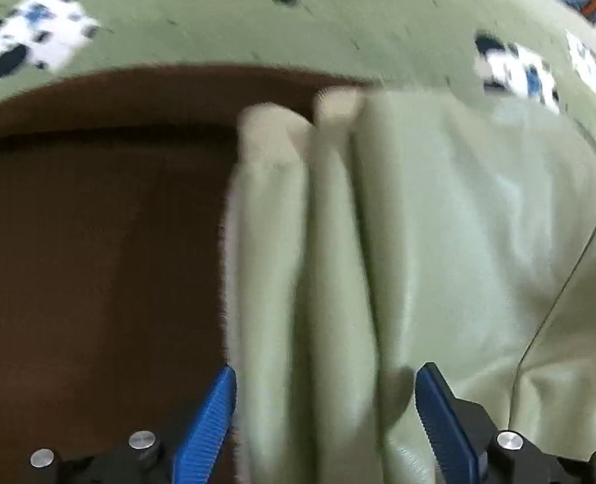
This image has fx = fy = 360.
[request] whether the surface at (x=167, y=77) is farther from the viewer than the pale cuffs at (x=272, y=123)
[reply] Yep
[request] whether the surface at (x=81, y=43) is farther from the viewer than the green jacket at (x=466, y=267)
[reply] Yep
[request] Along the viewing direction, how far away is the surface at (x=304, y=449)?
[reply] Approx. 11.2 centimeters
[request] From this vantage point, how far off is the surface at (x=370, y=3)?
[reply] Approx. 22.2 centimeters
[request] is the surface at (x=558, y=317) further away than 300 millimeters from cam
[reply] Nope
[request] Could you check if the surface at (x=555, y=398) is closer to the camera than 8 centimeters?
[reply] Nope
